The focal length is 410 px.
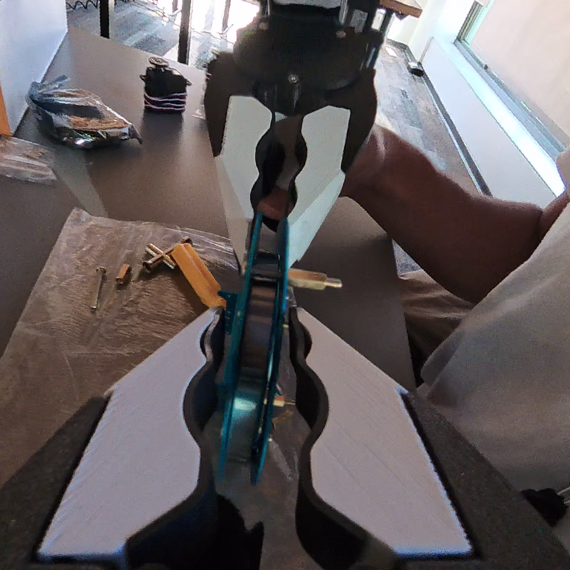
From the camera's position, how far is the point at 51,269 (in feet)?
0.878

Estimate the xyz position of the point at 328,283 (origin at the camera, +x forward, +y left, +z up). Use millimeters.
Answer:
(193, -20, -3)

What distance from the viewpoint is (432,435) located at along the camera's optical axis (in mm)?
81

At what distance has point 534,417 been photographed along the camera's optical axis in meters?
0.244

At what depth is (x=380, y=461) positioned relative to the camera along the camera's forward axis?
7.4 centimetres

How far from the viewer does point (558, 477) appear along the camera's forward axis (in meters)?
0.218

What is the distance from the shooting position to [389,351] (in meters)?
0.307

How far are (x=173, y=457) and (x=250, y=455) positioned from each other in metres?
0.094

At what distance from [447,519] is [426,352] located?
17.82 inches

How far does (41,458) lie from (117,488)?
0.70 inches

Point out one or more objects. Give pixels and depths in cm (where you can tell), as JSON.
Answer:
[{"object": "clear plastic sheet", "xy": [113, 322]}, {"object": "blue double-disc assembly", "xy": [250, 391], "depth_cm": 14.5}, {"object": "black servo", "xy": [163, 89], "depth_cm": 48.8}, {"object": "brass standoff", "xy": [314, 282], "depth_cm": 18.5}]

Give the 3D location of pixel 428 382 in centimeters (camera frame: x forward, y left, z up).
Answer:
(37.3, -13.1, -9.6)

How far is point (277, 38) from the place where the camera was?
25.6 centimetres

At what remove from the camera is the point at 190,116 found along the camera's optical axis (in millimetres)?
518
